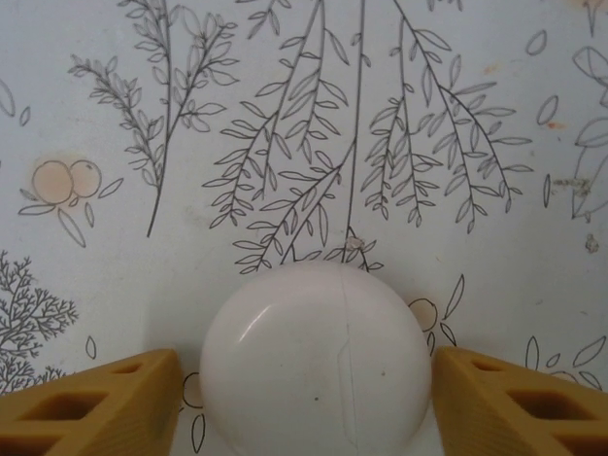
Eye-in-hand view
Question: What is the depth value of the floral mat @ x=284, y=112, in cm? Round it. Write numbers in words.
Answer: Nine centimetres.

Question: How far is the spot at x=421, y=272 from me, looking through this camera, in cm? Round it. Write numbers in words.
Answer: Nine centimetres.

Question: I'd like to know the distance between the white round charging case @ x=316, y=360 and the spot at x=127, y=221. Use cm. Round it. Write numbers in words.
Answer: Six centimetres.

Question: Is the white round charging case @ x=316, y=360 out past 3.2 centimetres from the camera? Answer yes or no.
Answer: Yes.

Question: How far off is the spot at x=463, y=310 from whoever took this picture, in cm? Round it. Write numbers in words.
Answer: Nine centimetres.

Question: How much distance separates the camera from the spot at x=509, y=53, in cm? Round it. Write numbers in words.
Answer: Nine centimetres.

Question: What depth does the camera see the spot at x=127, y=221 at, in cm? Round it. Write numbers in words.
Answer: Nine centimetres.

